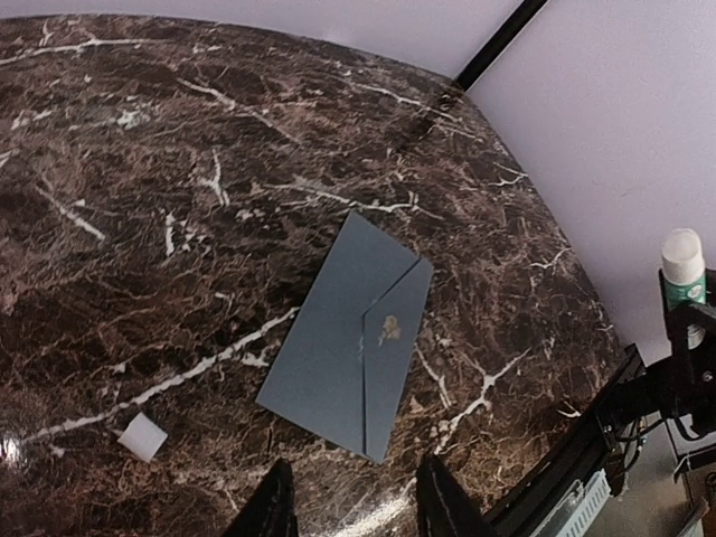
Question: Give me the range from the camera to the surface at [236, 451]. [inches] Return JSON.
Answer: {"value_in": 9.0}

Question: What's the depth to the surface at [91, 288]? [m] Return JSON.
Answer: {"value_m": 0.231}

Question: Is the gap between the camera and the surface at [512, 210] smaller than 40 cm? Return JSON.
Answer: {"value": false}

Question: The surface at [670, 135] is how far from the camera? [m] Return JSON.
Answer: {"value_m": 0.512}

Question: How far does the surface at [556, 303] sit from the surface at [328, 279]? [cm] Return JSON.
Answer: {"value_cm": 38.0}

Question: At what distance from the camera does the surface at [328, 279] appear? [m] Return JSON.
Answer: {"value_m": 0.333}

